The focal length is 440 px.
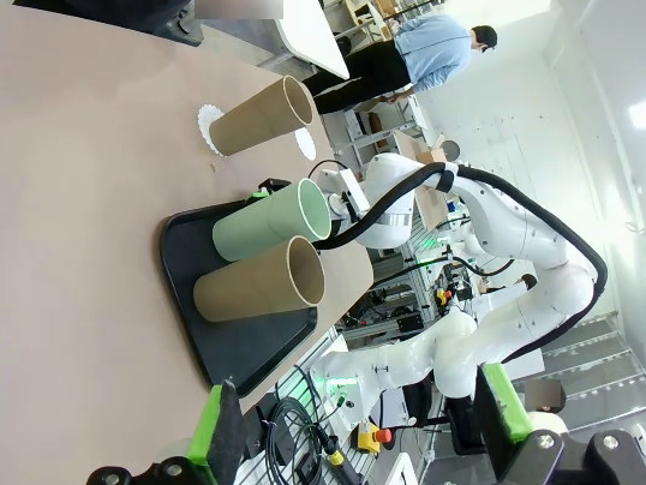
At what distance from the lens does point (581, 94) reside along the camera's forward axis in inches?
172.39

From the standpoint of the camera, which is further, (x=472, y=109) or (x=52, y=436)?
(x=472, y=109)

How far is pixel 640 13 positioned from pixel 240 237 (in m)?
3.788

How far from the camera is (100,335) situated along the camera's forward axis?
41.3cm

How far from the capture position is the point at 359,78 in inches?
107.84

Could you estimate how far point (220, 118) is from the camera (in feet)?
2.268

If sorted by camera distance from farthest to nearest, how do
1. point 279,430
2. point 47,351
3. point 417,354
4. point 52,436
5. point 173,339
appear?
point 417,354
point 279,430
point 173,339
point 47,351
point 52,436

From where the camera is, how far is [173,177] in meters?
0.585

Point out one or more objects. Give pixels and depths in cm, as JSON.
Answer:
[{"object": "coaster", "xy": [203, 125], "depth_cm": 68.1}]

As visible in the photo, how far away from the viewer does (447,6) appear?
15.288ft

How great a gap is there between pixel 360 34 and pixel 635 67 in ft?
8.752

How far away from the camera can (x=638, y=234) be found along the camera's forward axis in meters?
3.825

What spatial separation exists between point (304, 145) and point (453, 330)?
0.561 m

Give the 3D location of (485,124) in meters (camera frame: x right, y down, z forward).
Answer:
(2.087, -1.532, 5.195)

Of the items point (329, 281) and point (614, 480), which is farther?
point (329, 281)

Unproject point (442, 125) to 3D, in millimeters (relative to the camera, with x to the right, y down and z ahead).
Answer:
(1564, -1545, 5435)

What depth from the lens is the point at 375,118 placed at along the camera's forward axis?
3.768 metres

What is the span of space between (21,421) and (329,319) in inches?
25.85
